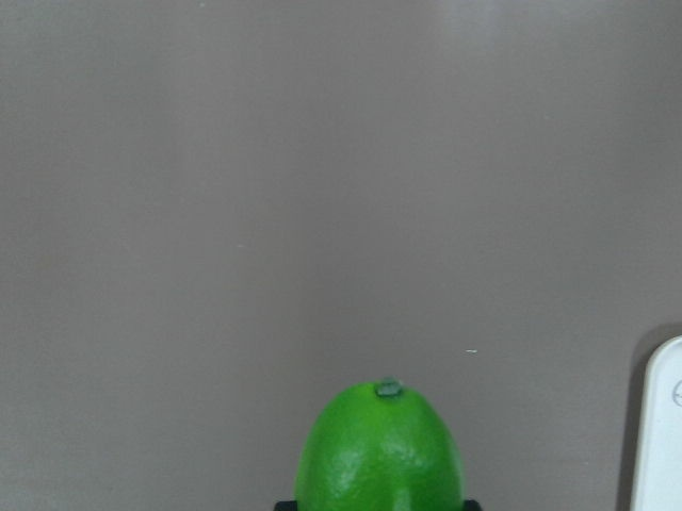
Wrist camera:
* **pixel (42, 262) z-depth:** 0.40 metres
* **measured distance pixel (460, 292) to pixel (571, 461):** 0.17 metres
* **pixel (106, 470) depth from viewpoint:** 0.41 metres
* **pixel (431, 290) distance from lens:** 0.40 metres
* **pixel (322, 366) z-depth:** 0.41 metres
